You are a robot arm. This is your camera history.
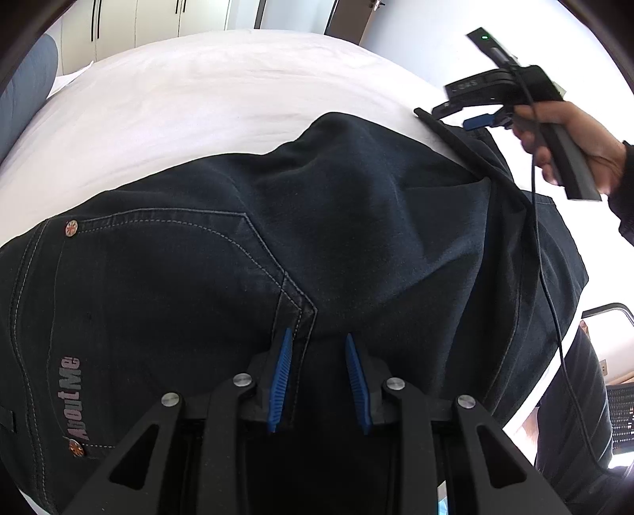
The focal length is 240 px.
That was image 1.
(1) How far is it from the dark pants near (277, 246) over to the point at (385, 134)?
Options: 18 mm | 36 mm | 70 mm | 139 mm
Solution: 139 mm
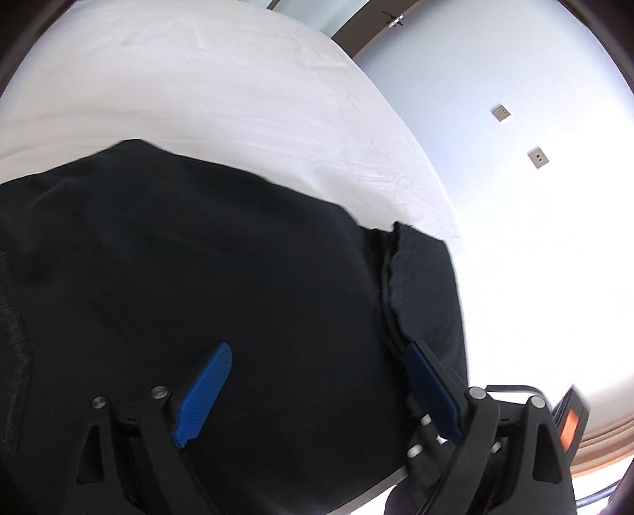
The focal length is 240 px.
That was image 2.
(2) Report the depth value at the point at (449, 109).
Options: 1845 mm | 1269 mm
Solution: 1269 mm
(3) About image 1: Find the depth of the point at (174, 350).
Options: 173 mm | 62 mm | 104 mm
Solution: 104 mm
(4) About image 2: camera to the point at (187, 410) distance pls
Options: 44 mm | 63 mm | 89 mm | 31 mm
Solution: 63 mm
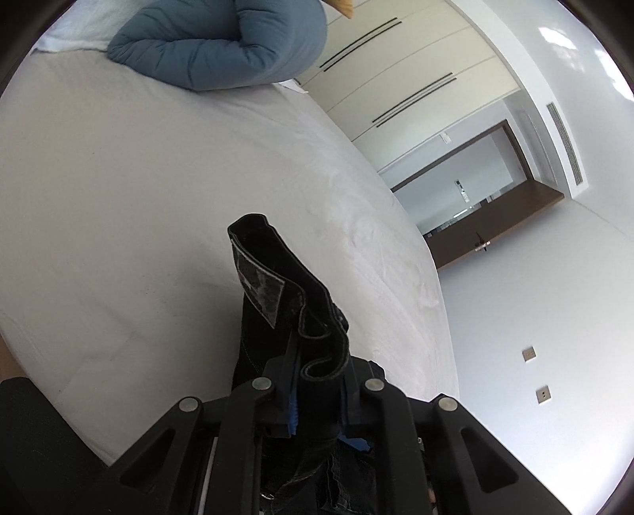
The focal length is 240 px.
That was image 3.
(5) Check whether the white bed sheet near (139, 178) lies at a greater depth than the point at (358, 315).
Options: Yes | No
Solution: No
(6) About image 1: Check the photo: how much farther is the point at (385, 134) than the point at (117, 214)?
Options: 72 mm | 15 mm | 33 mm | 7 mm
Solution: 72 mm
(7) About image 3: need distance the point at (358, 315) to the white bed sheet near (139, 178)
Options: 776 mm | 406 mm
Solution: 406 mm
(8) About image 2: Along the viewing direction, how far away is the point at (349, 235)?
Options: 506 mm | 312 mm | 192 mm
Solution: 192 mm
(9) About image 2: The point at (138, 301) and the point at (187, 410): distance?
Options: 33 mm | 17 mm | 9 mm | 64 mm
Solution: 64 mm
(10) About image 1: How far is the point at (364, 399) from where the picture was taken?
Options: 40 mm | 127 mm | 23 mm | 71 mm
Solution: 71 mm
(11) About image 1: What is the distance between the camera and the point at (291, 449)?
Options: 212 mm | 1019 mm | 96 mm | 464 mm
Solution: 96 mm
